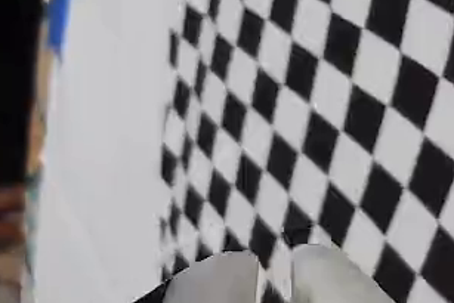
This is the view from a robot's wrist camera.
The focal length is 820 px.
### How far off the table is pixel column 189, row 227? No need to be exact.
0cm

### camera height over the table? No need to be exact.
17cm

